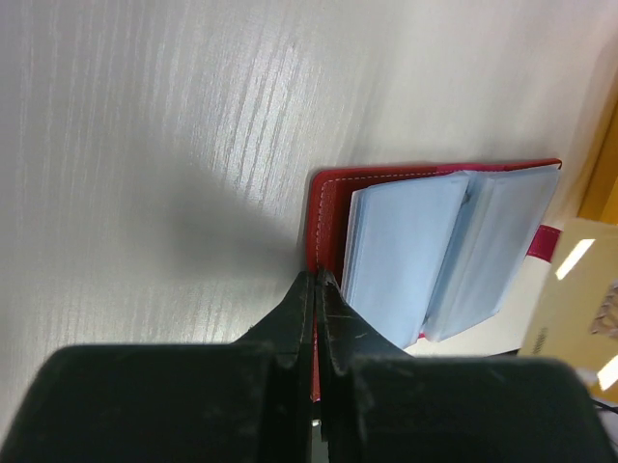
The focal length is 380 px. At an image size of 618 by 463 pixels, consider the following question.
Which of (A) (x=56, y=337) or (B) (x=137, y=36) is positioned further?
(A) (x=56, y=337)

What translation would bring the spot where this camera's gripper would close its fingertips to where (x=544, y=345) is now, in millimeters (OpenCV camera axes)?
(106, 34, 25)

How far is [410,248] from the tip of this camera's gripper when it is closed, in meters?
0.043

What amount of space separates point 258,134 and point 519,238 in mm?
165

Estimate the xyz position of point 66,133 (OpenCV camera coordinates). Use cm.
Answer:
(-5.9, -2.4, 8.9)

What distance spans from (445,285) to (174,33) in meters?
0.159

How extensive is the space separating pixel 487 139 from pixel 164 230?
0.457ft

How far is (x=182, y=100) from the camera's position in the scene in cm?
9.8

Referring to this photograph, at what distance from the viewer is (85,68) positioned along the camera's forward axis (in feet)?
0.280

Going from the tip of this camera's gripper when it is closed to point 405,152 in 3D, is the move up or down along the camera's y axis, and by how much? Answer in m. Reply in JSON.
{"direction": "up", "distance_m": 0.050}

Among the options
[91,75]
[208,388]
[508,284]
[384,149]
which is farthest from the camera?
[508,284]

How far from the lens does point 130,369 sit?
33 mm

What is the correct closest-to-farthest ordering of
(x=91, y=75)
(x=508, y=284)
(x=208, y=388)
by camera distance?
(x=208, y=388), (x=91, y=75), (x=508, y=284)

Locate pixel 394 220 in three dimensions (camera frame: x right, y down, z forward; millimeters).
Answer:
(31, -4, 144)

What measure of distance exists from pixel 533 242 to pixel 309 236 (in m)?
0.159

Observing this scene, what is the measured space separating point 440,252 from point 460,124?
0.058 metres

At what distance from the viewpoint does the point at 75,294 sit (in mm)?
108

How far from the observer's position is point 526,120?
0.175 m

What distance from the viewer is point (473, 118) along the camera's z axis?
15.6 cm

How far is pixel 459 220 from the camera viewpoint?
17.5 cm

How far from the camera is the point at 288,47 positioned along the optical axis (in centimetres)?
10.6

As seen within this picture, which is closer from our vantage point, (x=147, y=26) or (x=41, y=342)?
(x=147, y=26)

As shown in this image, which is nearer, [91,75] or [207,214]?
[91,75]

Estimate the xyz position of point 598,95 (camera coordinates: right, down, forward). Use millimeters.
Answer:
(149, -71, 195)

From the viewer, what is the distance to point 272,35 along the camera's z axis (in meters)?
0.102

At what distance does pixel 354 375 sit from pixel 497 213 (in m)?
0.169

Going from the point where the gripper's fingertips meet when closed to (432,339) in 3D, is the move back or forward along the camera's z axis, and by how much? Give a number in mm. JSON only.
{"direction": "forward", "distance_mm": 55}
